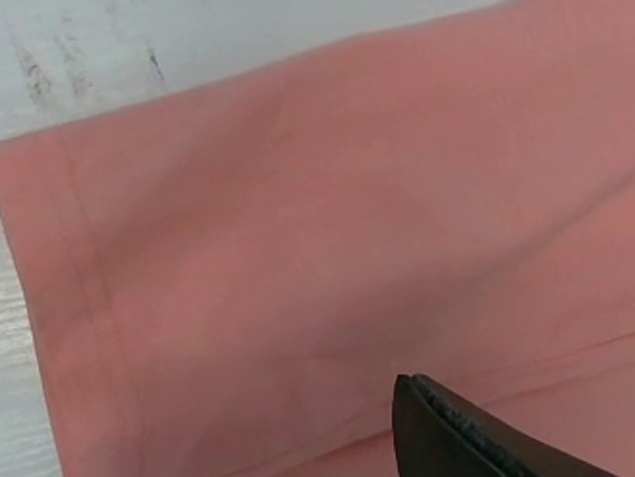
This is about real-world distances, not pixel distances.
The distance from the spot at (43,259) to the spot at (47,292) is 1.1 cm.
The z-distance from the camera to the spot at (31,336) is 22.8 cm.
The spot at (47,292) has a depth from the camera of 23.0 cm.
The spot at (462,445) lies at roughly 11.1 cm from the camera.
